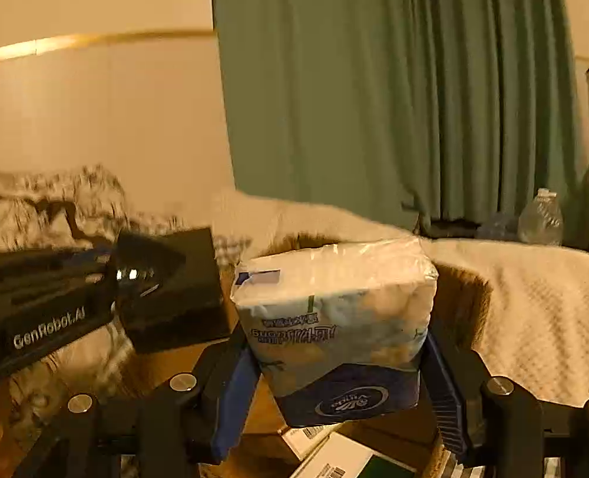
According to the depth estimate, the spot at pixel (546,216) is 1.41 m from the camera.
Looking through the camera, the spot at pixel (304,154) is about 1.31 m away.
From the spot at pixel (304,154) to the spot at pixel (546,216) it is 1.17 m.
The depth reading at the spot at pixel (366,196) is 1.68 m.
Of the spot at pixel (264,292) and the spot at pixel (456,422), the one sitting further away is the spot at pixel (264,292).
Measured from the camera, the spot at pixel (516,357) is 0.34 m away.
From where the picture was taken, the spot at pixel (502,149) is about 1.93 m away.
